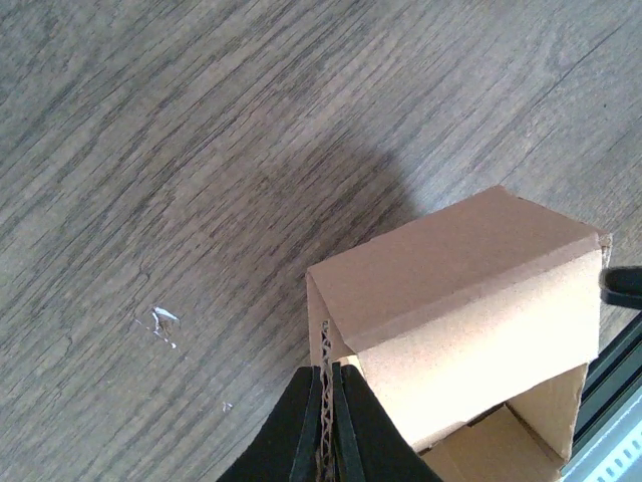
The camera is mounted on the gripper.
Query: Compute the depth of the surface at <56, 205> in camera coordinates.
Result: 162 mm.
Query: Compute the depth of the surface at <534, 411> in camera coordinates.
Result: 200 mm.
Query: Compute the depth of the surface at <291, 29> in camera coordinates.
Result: 171 mm.
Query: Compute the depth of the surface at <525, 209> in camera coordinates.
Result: 145 mm.
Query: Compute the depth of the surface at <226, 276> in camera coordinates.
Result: 192 mm.
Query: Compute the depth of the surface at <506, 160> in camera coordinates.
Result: 223 mm.
